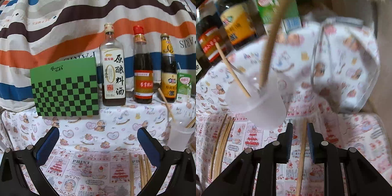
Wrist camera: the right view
The direct distance between point [369, 47] and the single chopstick at [302, 152] works out to 22.9 cm.
Between point [369, 47] and point [352, 75], the lens is nearest to point [369, 47].
Seen from the camera, the single chopstick at [302, 152] lies at a depth of 14.0 cm.
